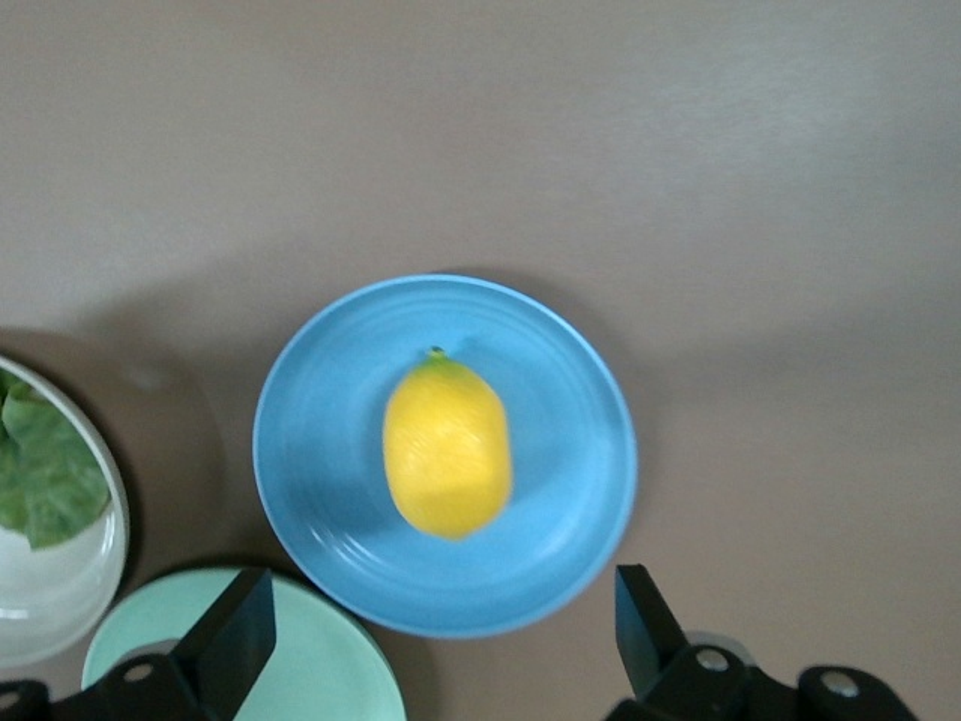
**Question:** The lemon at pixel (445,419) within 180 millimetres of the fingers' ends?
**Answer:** yes

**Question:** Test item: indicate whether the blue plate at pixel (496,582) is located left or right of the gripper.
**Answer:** right

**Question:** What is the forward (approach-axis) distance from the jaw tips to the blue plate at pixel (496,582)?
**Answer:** 15.3 centimetres

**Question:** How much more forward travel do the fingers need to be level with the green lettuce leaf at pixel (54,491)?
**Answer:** 17.7 centimetres

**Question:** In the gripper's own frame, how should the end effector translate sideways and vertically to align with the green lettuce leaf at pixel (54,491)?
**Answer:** left by 24.3 centimetres, down by 3.7 centimetres

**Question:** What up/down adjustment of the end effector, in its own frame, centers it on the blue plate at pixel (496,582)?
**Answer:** down by 8.1 centimetres

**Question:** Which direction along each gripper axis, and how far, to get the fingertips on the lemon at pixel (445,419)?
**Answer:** left by 0.5 centimetres, up by 2.4 centimetres, forward by 9.6 centimetres

